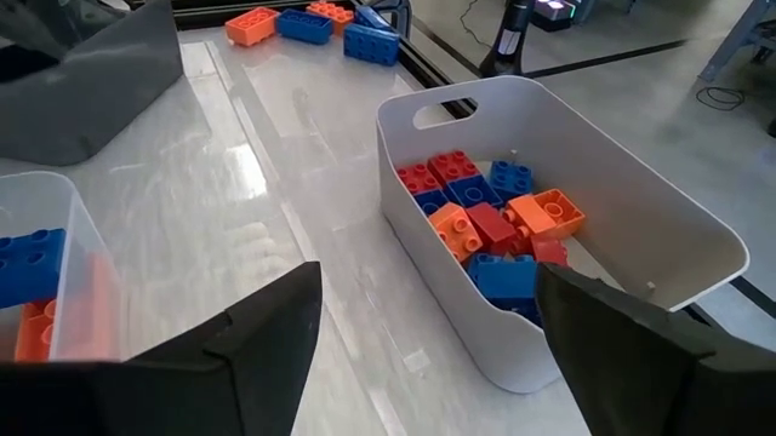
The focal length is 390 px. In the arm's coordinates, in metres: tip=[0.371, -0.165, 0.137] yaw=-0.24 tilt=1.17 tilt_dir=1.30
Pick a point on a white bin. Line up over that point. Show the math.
White bin: pixel (661, 244)
Where the gripper would land: below the image
Error right in the image ~ 0.164 m
Error up in the image ~ 0.095 m
Image right, in the arm's axes = (cos(yaw), sin(yaw)) = (cos(-0.24), sin(-0.24)) = (0.971, -0.238)
Image up, in the arm's axes = (-sin(yaw), cos(yaw)) = (0.238, 0.971)
Move = error right * image right + error up * image up = 0.164 * (0.971, -0.238) + 0.095 * (0.238, 0.971) = (0.182, 0.053) m
Goal = tip + move = (0.371, -0.165) + (0.182, 0.053) = (0.553, -0.112) m
Distance to move = sqrt(0.182**2 + 0.053**2) = 0.190 m
Lined up to begin with (within 0.02 m)? 0.190 >= 0.02, so no
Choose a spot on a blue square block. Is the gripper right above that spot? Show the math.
Blue square block: pixel (511, 179)
Where the gripper would land: below the image
Error right in the image ~ 0.094 m
Error up in the image ~ 0.177 m
Image right, in the arm's axes = (cos(yaw), sin(yaw)) = (cos(-0.24), sin(-0.24)) = (0.971, -0.238)
Image up, in the arm's axes = (-sin(yaw), cos(yaw)) = (0.238, 0.971)
Move = error right * image right + error up * image up = 0.094 * (0.971, -0.238) + 0.177 * (0.238, 0.971) = (0.133, 0.149) m
Goal = tip + move = (0.371, -0.165) + (0.133, 0.149) = (0.504, -0.016) m
Distance to move = sqrt(0.133**2 + 0.149**2) = 0.200 m
Lined up (within 0.02 m)? 0.200 >= 0.02, so no
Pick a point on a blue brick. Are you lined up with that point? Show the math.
Blue brick: pixel (370, 42)
Where the gripper would land: below the image
Error right in the image ~ -0.024 m
Error up in the image ~ 0.399 m
Image right, in the arm's axes = (cos(yaw), sin(yaw)) = (cos(-0.24), sin(-0.24)) = (0.971, -0.238)
Image up, in the arm's axes = (-sin(yaw), cos(yaw)) = (0.238, 0.971)
Move = error right * image right + error up * image up = -0.024 * (0.971, -0.238) + 0.399 * (0.238, 0.971) = (0.072, 0.393) m
Goal = tip + move = (0.371, -0.165) + (0.072, 0.393) = (0.443, 0.228) m
Distance to move = sqrt(0.072**2 + 0.393**2) = 0.400 m
Lined up (within 0.02 m)? 0.400 >= 0.02, so no
